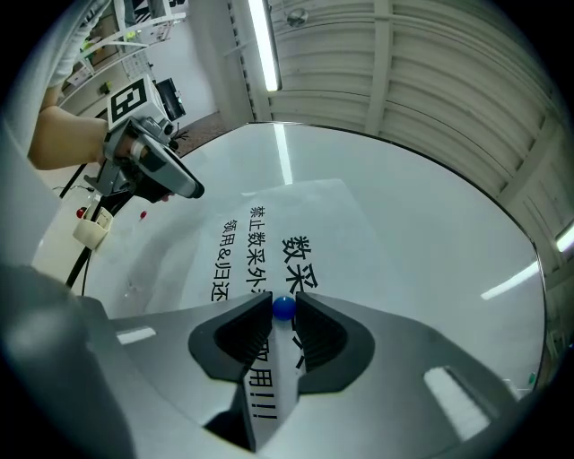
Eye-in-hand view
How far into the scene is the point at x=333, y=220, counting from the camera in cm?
It's 14.4 cm away.
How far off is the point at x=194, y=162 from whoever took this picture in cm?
Around 32.9 cm.
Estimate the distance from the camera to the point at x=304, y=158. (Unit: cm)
Maybe 23.4 cm.
